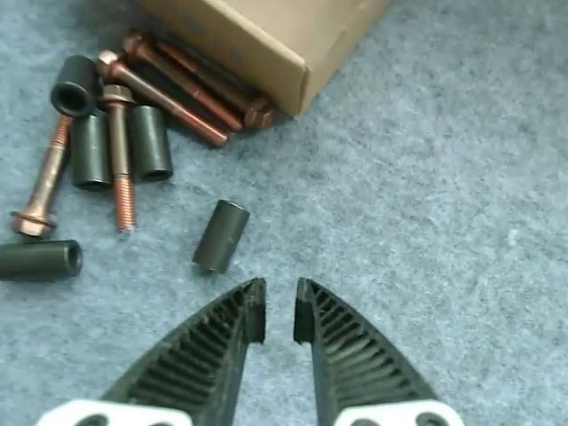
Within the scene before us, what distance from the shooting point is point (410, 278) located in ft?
0.696

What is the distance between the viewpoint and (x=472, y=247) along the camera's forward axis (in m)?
0.217

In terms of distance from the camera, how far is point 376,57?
0.230m

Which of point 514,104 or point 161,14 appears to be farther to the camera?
point 514,104

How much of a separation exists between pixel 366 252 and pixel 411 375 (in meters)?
0.128

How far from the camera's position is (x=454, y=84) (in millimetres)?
231

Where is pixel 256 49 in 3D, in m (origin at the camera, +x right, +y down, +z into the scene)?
(-0.016, -0.071, 0.174)

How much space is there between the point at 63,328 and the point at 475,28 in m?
0.279

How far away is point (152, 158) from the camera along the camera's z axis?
197mm

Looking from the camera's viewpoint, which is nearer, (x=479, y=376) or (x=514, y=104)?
(x=479, y=376)

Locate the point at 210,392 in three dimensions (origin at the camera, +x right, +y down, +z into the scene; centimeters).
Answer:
(-1.7, 3.7, 8.2)

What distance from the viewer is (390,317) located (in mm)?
208

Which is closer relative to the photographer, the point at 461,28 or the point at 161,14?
the point at 161,14

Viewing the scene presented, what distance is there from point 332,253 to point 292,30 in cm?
10.9

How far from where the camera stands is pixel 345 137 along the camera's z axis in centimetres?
22.2

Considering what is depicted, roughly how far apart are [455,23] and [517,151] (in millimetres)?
84

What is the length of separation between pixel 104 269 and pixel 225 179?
7.6cm

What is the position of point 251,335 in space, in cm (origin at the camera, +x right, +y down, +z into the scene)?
(-1.2, 3.5, 11.5)

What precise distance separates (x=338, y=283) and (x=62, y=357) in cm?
14.0

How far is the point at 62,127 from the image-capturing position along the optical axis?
0.204 metres

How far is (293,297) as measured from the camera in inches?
8.11
